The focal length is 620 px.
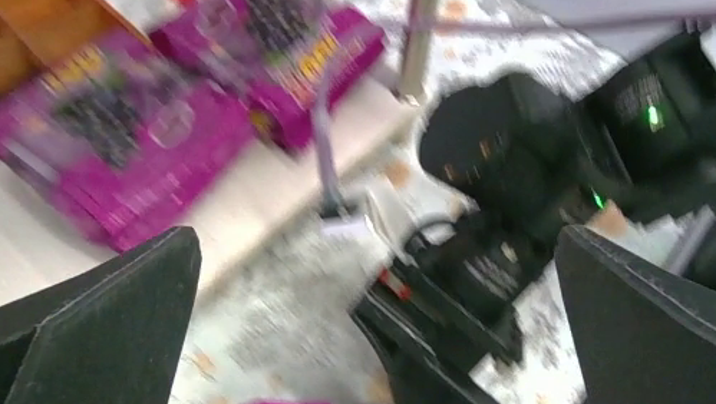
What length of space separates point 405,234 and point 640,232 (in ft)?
0.97

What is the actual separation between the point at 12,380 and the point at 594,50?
0.74m

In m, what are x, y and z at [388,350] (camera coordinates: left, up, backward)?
(-0.017, -0.081, -0.344)

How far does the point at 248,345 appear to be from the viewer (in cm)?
48.1

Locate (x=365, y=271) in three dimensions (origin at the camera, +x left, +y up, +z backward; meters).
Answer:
(-0.007, -0.057, -0.523)

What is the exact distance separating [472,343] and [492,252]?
0.172 feet

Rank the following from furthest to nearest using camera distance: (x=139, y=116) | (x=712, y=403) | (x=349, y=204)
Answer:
(x=139, y=116) → (x=349, y=204) → (x=712, y=403)

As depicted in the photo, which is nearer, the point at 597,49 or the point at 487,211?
the point at 487,211

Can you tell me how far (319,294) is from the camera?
509 mm

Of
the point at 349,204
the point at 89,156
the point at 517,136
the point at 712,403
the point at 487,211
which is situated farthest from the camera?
the point at 89,156

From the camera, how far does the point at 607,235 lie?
56.4 cm

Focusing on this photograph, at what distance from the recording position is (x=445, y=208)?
1.858 ft

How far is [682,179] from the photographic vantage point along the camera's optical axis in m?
0.29

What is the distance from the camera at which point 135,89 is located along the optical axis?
1.520 ft

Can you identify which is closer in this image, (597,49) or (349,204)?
(349,204)

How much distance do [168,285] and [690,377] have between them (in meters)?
0.10

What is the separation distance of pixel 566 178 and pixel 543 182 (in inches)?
0.50

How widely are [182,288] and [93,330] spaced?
4.1 cm

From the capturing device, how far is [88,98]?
449 millimetres

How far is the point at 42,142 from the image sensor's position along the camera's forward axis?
1.383 feet

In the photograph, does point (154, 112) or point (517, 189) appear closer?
point (517, 189)

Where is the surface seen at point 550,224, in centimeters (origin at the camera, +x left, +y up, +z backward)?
(-10.7, -1.2, -34.0)

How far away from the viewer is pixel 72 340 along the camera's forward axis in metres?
0.09
